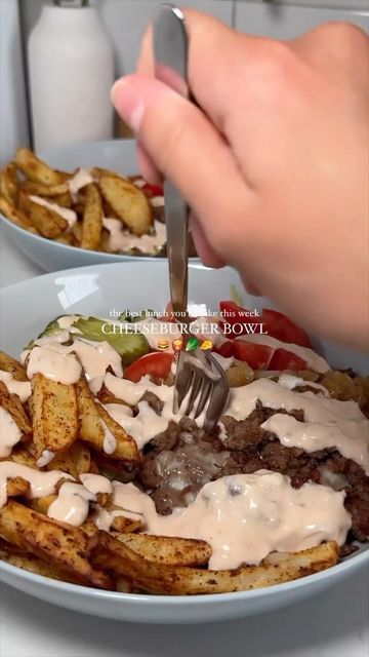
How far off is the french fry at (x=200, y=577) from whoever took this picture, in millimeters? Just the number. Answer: 452
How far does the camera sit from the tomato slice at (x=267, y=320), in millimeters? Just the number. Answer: 618
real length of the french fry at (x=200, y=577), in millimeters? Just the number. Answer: 90
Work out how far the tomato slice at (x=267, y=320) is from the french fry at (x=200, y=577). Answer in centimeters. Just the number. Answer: 19.5
